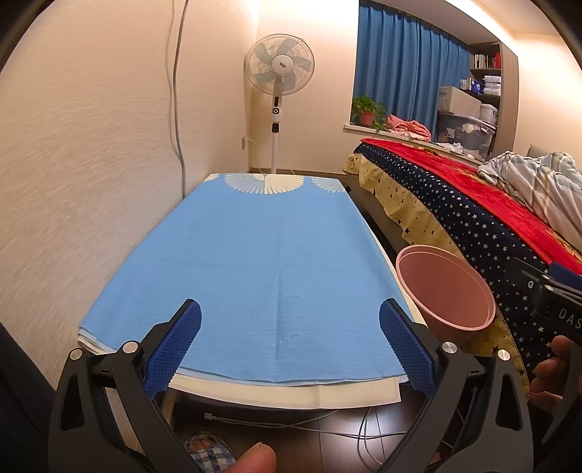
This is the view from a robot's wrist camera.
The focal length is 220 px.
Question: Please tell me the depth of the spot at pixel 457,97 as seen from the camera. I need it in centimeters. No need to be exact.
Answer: 161 centimetres

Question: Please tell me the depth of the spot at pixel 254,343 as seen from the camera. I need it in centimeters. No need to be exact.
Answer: 24 centimetres

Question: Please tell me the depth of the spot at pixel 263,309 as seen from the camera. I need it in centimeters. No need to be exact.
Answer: 29 centimetres

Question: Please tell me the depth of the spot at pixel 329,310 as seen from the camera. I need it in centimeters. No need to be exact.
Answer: 29 centimetres

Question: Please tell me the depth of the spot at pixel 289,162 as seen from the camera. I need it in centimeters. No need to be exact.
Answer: 176 centimetres

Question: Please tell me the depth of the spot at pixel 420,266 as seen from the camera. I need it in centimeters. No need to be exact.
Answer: 47 centimetres

